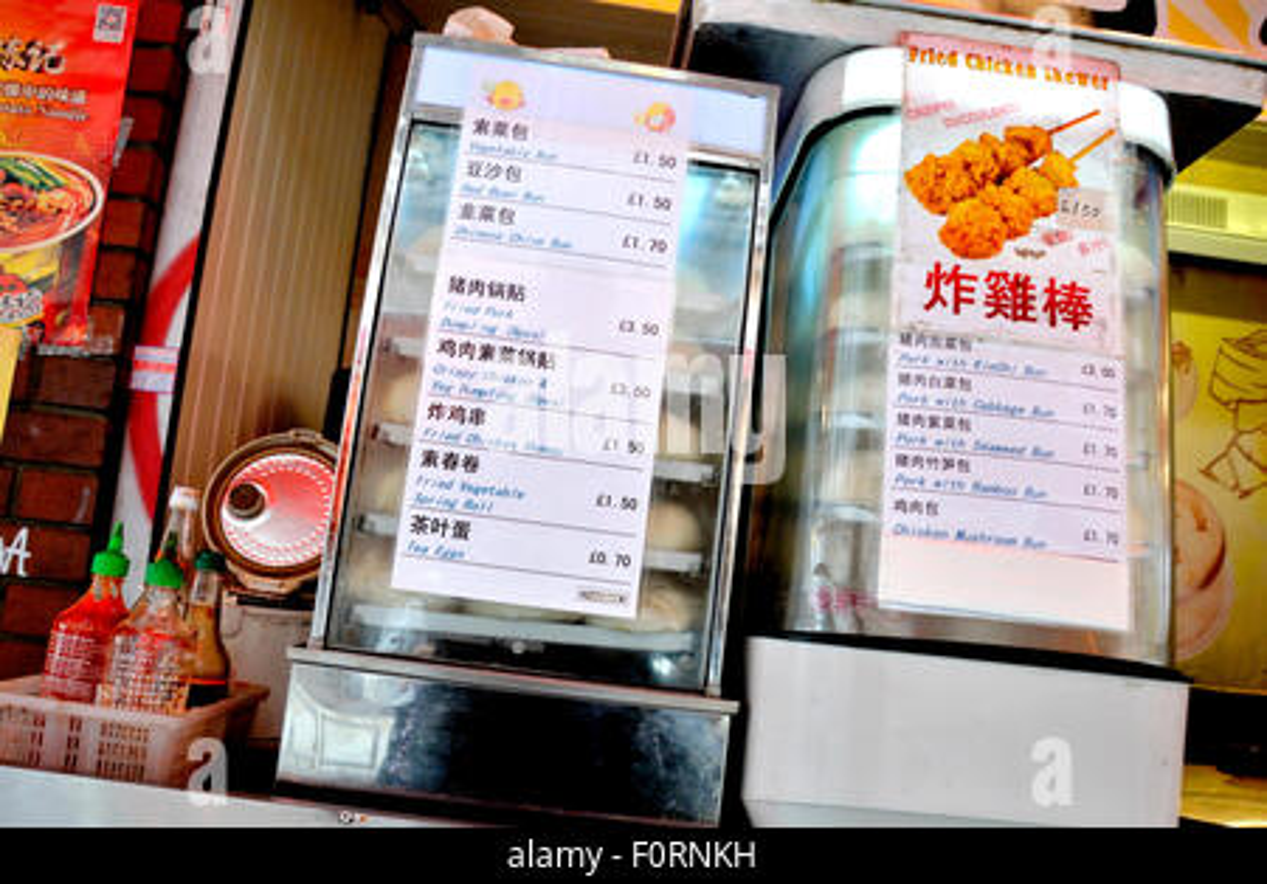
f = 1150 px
will need to grip the glass display case at (677,499), how wide is it
(Unit: inches) Roughly is fine. Answer: 15 inches
Judging true size rather than image size, which is larger, the glass display case at (677,499) or the menu board at (1009,344)? Answer: The glass display case
Looking at the menu board at (1009,344), how wide is it? (Unit: inches) Roughly is fine. Answer: 8 inches
So how far away from us is the metal lid at (888,91) in this picture? (Unit: inches) Roughly is fine. Answer: 46 inches
How long is the metal lid at (888,91) physically? (Unit: inches) Roughly is fine. Answer: 15 inches
